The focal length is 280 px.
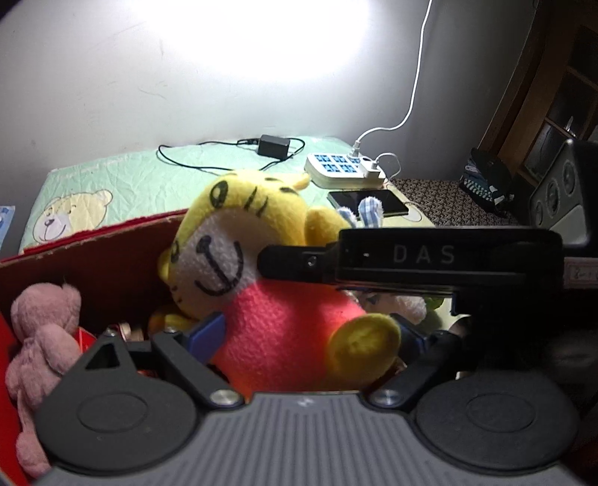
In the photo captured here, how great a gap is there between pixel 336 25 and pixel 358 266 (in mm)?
660

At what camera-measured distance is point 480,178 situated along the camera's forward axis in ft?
3.368

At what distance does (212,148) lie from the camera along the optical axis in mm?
555

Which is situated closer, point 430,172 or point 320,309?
point 320,309

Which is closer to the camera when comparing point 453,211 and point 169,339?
point 169,339

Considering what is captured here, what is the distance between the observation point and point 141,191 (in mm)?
406

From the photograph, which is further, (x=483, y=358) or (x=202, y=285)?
(x=202, y=285)

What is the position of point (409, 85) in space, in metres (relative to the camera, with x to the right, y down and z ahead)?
(0.317, -0.512, 0.722)

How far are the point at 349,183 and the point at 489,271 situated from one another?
495 mm

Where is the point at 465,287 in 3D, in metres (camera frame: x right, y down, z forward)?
(0.047, 0.012, 0.073)

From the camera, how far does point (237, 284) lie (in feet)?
0.469

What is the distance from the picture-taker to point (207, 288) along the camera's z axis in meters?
0.145

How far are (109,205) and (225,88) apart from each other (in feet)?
1.105

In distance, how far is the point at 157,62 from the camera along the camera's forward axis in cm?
38.4

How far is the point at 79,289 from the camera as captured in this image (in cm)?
17.4

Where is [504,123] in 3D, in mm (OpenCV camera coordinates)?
(982, -627, 1035)

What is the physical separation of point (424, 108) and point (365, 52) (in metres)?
0.350

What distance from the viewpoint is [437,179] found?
1179mm

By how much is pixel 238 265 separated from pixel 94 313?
17.4 centimetres

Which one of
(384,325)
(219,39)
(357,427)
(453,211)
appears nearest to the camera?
(357,427)

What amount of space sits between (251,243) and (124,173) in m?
0.451

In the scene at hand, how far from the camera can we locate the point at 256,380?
0.127m

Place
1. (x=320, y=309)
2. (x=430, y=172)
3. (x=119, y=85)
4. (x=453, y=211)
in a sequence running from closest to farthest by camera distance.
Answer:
1. (x=320, y=309)
2. (x=119, y=85)
3. (x=453, y=211)
4. (x=430, y=172)
